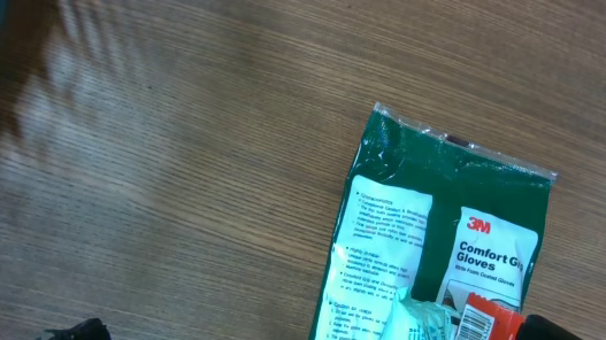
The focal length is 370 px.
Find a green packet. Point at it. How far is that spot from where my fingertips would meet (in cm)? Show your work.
Where the fingertips would meet: at (318, 339), depth ~ 9.5 cm
Green packet: at (438, 233), depth ~ 23.0 cm
Forward = object depth - fingertip depth = 23.0 - 9.5 = 13.5 cm
Right of the fingertips ~ 7.2 cm
Down from the fingertips ~ -1.8 cm
Distance = sqrt(forward**2 + right**2 + down**2) = sqrt(13.5**2 + 7.2**2 + (-1.8)**2) = 15.4 cm
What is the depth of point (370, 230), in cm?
22.5
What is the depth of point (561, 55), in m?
0.28
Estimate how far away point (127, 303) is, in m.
0.21
